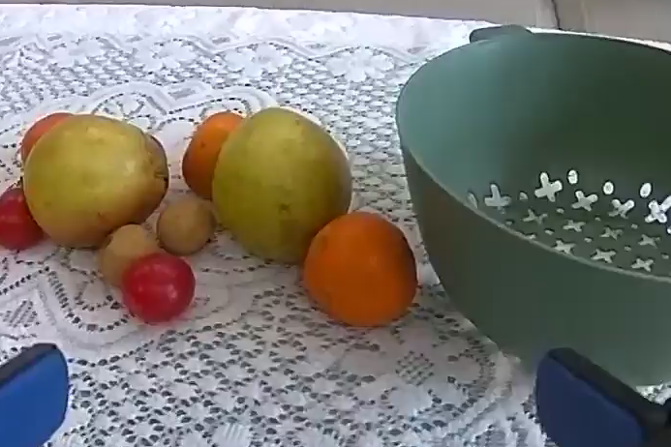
If the red fruit at (161,282) were slid straight toward the green colander at (624,203), would it move left or right across the image? Answer in JSON.
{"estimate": "right"}

Is the red fruit at (161,282)'s pixel column index in the image lower than the green colander at (624,203)'s? Answer in JSON.
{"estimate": "yes"}

If a printer prints this photo starting from its top edge, which of the red fruit at (161,282) or the green colander at (624,203) gets printed first? Answer in JSON.
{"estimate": "the green colander"}

